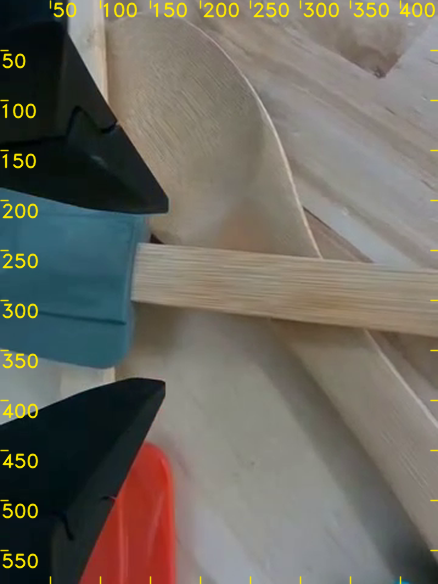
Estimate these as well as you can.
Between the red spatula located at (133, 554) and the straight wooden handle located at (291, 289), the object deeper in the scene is the red spatula.
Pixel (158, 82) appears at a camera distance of 13.9 centimeters.
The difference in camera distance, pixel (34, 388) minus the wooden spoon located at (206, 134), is 2.5 centimeters.
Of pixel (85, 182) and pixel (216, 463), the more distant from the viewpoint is pixel (216, 463).
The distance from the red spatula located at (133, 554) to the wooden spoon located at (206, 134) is 13.7 centimeters.
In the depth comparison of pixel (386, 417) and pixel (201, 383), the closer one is pixel (386, 417).
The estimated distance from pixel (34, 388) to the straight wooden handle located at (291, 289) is 11.2 centimeters.
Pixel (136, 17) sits 13.6 centimeters from the camera.
